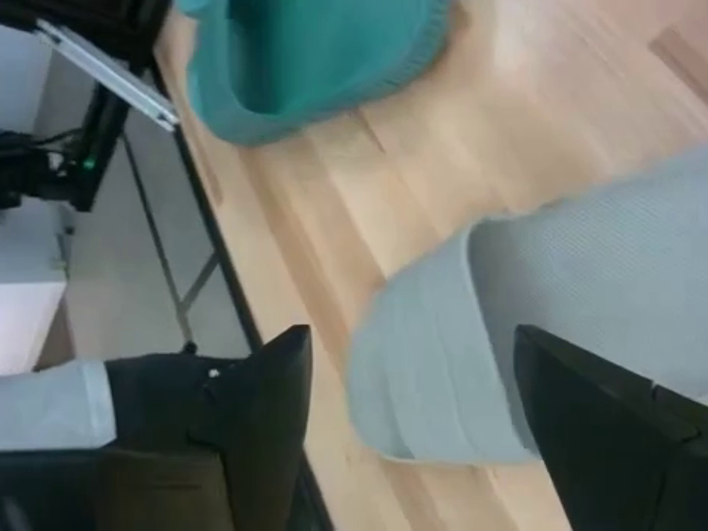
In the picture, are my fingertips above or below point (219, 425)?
above
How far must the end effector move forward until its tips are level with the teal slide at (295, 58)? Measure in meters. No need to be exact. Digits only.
0.25
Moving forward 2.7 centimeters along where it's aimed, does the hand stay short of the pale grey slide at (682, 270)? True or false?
true
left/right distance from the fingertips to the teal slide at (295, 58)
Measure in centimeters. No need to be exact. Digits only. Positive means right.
-7
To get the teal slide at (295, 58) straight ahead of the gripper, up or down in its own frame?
up
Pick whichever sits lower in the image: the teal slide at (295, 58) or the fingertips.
the fingertips
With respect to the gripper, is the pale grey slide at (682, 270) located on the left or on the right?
right
